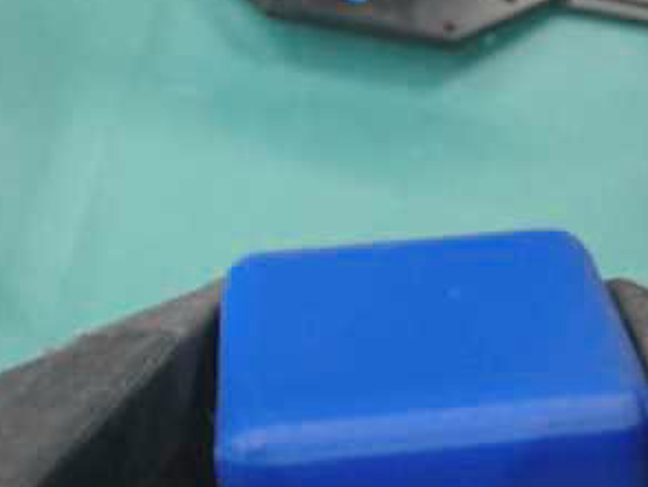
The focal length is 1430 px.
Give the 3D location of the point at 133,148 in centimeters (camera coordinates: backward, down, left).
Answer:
(-57.0, -3.7, 7.4)

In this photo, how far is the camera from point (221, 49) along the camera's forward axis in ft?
2.001

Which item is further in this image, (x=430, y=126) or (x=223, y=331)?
(x=430, y=126)

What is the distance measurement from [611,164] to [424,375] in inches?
19.13

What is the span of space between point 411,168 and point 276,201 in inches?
2.32

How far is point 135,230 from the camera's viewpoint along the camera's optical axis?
0.545 metres

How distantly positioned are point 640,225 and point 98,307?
219 millimetres

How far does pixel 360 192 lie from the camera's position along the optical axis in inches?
22.45

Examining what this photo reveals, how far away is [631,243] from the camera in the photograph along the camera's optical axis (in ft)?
1.874

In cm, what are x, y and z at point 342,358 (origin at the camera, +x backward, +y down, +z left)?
(-12.9, 1.0, -0.2)

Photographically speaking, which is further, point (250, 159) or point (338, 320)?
point (250, 159)

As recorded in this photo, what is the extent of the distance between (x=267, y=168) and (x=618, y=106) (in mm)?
160

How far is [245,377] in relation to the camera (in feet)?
0.420

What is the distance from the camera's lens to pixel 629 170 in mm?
595

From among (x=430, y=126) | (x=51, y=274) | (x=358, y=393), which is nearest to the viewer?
(x=358, y=393)

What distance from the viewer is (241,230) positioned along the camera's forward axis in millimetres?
551

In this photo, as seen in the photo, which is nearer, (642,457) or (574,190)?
(642,457)

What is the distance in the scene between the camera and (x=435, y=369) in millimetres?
127

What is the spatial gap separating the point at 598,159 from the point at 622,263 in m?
0.055

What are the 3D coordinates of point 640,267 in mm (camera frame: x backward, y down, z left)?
(-563, 10, -126)

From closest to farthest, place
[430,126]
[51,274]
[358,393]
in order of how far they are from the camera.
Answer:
1. [358,393]
2. [51,274]
3. [430,126]

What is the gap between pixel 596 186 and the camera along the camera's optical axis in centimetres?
58.8

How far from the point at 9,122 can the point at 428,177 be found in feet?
0.545
